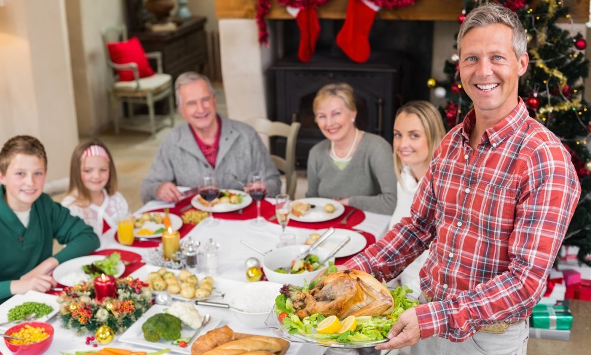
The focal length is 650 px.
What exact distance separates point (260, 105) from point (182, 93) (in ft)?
5.80

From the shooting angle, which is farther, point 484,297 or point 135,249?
point 135,249

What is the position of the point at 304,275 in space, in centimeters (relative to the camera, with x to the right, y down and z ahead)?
(3, 30, 199)

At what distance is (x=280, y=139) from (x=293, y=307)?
10.8 ft

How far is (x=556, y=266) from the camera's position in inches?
132

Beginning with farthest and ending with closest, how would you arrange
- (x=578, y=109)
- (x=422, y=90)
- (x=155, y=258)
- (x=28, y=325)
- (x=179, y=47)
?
(x=179, y=47), (x=422, y=90), (x=578, y=109), (x=155, y=258), (x=28, y=325)

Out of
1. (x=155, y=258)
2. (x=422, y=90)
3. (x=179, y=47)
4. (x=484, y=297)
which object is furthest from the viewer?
(x=179, y=47)

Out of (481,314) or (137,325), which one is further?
(137,325)

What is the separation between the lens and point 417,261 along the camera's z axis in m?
2.35

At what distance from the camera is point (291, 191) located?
3.47 meters

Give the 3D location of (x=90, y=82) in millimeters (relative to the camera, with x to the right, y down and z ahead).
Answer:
(-1982, -920, 6320)

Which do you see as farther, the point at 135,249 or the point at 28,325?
the point at 135,249

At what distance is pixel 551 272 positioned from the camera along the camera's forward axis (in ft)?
10.7

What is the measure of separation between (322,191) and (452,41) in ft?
6.86

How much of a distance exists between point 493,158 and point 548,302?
1.98 metres

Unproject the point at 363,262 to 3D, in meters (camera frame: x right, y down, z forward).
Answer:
(0.18, 0.23, 1.74)

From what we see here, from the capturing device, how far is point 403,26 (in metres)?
4.84

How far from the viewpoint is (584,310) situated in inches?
128

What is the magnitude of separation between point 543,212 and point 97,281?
1.25m

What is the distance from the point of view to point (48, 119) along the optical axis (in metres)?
4.76

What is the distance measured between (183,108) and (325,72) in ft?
5.65

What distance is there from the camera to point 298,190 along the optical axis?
4.89 meters

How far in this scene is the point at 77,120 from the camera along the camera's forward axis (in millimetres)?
6418
